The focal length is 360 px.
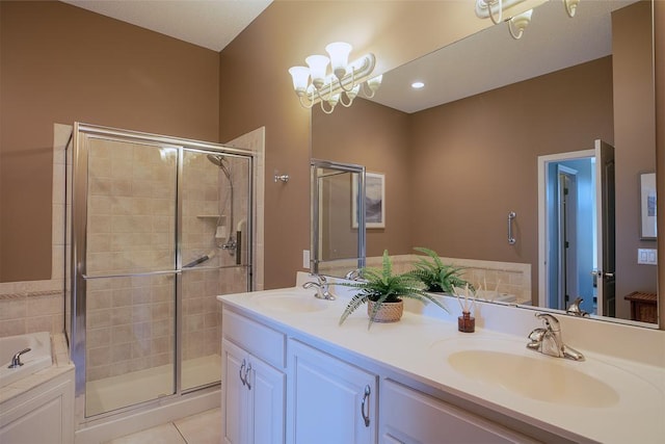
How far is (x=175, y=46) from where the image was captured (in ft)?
10.0

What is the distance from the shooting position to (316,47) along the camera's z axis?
218cm

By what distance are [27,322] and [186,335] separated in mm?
1057

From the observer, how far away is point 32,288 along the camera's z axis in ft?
7.86

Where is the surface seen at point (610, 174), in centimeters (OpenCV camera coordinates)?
(87, -15, 113)

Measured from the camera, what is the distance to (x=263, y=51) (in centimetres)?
267

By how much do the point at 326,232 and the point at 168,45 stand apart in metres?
2.23

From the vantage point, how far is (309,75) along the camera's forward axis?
6.95ft

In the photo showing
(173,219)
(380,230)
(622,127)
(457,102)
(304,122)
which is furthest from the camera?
(173,219)

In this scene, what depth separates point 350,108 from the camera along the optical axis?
6.59 feet

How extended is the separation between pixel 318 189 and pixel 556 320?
144 cm

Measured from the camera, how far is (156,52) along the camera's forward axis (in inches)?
117

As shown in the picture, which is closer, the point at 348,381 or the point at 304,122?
the point at 348,381

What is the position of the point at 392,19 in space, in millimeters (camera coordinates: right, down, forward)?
(289, -979, 1736)

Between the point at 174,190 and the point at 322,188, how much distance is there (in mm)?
1274

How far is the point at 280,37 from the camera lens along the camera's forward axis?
249 centimetres

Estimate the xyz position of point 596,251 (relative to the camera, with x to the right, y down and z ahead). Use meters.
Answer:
(0.85, 0.09, 1.15)

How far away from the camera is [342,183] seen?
206 centimetres

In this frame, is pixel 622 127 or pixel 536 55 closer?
pixel 622 127

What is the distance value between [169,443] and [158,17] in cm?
297

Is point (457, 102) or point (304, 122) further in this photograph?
point (304, 122)

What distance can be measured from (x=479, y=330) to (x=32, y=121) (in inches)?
118

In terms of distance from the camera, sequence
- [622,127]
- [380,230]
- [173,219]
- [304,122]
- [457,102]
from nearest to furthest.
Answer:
[622,127] < [457,102] < [380,230] < [304,122] < [173,219]
